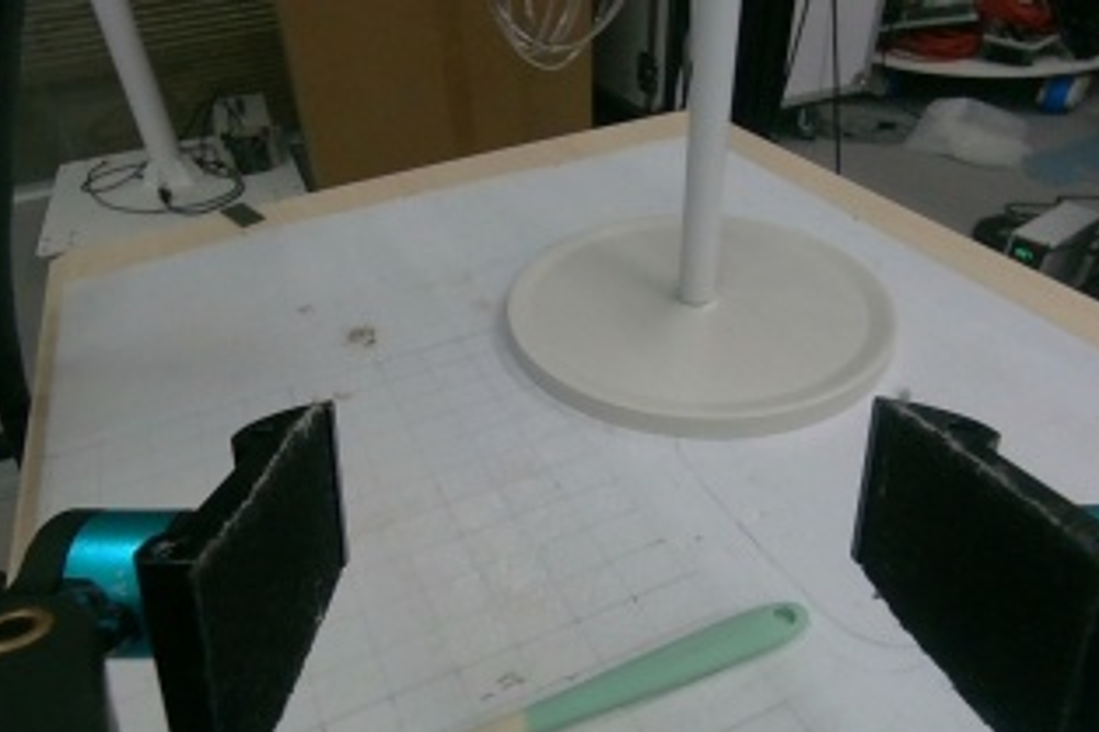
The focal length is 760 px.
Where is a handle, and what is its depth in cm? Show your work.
Location: (764, 625)
Edges: (528, 721), (804, 612)
Size in the image = sqrt((804 - 528)^2 + (721 - 612)^2) = 297 px
Physical size: about 10.4 cm
Depth = focal length * physical size / size in the image = 760 * 10.4 / 297 = 26.6 cm
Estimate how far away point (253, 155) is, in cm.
211.0
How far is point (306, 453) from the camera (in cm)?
9.2
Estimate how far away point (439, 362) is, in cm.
41.1
